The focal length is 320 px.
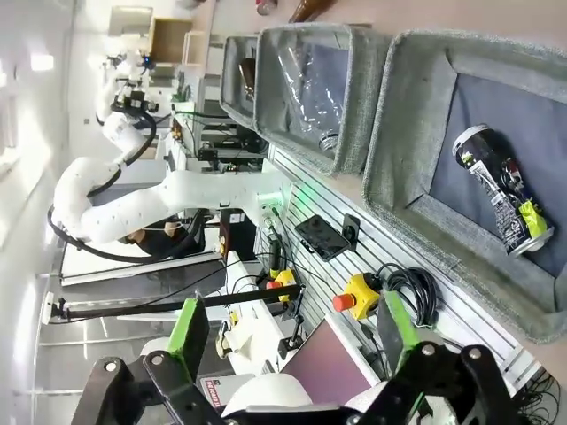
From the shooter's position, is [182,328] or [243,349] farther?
[243,349]

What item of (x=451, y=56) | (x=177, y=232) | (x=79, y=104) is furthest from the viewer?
(x=79, y=104)

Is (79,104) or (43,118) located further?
(79,104)

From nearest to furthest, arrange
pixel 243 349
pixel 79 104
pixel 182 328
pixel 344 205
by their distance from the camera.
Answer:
pixel 182 328 < pixel 344 205 < pixel 243 349 < pixel 79 104

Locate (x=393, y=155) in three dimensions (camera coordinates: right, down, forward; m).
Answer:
(0.138, -0.080, 0.386)

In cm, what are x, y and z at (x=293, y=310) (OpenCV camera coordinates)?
(3.1, 29.5, 101.1)

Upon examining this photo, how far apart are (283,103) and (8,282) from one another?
3194 millimetres

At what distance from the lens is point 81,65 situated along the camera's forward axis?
3448 mm

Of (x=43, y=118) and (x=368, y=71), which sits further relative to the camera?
(x=43, y=118)

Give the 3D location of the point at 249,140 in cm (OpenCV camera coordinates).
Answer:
(-29.1, -65.9, 263.6)

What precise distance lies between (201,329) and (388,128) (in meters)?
0.324

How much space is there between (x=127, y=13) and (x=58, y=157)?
2.122m

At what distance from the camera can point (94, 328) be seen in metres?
2.996

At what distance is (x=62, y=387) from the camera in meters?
2.409

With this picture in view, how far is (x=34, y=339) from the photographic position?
248.0 cm

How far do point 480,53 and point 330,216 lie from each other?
0.601 meters

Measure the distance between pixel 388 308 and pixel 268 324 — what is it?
954 mm

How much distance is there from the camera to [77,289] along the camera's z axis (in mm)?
3298

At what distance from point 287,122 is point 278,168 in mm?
397

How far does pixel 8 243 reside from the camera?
2.318 meters

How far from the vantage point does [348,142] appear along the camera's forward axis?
0.431m

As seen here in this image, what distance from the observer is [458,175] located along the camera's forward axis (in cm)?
34.3

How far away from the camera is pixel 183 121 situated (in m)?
2.274
